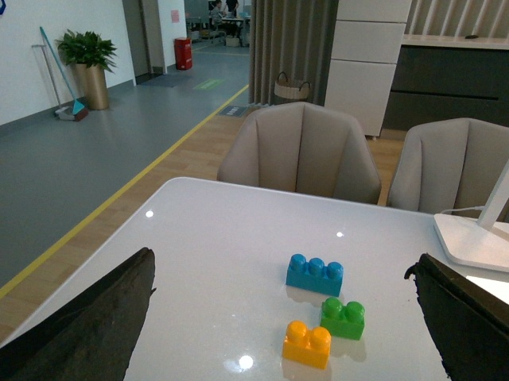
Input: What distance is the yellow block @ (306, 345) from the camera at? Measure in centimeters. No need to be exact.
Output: It's about 43 centimeters away.
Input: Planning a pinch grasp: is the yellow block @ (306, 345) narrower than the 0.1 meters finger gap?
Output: Yes
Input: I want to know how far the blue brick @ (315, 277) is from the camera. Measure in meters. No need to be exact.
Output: It's roughly 0.55 meters from the lens.
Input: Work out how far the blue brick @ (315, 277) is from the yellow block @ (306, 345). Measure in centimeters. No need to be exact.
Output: Best guess: 14 centimeters.
